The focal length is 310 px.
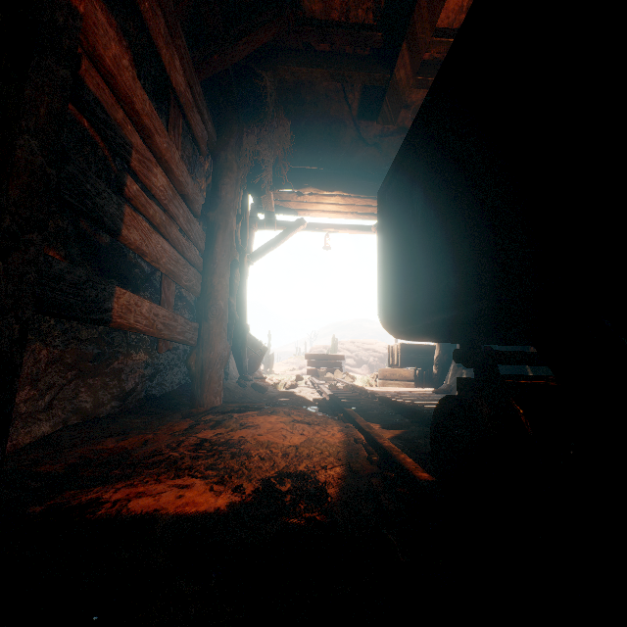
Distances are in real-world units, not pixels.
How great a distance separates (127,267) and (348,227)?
643 centimetres

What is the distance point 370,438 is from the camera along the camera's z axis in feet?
6.55

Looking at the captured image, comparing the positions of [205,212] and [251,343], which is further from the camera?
[251,343]

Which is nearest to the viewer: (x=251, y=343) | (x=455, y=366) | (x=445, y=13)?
(x=445, y=13)

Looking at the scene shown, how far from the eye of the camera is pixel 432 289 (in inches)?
39.0

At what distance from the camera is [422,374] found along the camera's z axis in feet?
24.5

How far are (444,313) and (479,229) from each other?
1.11ft

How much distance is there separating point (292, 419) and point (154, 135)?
7.71ft

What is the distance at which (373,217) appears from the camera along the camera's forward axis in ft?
27.7

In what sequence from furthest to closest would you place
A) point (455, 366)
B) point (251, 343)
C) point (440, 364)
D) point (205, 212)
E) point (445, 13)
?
point (251, 343) → point (440, 364) → point (455, 366) → point (205, 212) → point (445, 13)

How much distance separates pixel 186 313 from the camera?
4.57 meters

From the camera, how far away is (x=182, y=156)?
3781 millimetres

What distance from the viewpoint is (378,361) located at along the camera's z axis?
35.8 m

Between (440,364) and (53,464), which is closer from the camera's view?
(53,464)

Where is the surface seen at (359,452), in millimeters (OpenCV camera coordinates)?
(285, 866, 1958)

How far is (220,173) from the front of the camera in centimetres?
367

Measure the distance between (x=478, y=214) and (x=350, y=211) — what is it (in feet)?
25.9

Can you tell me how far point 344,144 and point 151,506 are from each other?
5.60 meters

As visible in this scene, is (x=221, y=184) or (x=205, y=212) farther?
(x=205, y=212)

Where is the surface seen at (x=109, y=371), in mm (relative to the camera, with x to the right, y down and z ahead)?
(-1998, 570, 3066)

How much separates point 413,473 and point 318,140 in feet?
17.5

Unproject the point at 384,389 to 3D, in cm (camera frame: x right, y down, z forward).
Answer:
(160, 171, 707)

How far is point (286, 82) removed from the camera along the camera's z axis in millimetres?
4262
